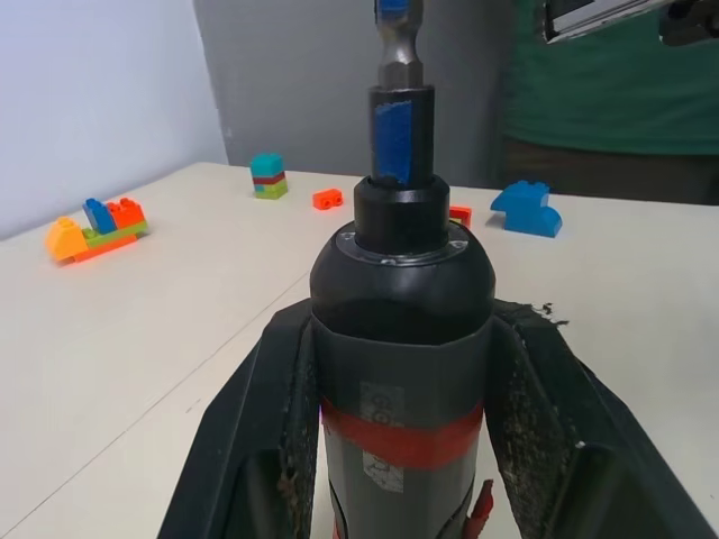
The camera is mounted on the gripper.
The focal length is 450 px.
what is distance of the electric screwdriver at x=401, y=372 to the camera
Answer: approx. 0.073 m
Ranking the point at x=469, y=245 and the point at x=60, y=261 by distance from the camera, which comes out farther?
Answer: the point at x=60, y=261
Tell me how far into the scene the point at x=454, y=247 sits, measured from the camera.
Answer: approx. 0.076 m
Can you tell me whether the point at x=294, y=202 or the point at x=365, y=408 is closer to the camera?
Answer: the point at x=365, y=408
